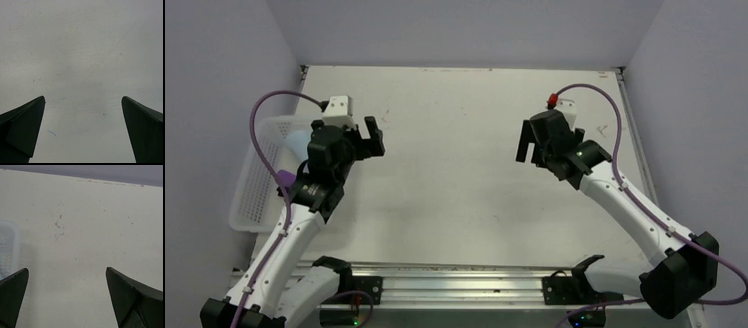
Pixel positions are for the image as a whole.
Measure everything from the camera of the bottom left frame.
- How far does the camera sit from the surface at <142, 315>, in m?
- 0.075 m
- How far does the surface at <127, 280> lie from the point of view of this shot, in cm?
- 10.5 cm
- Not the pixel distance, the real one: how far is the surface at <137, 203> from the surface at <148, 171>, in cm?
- 14.0 cm
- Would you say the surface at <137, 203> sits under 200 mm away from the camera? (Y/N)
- N
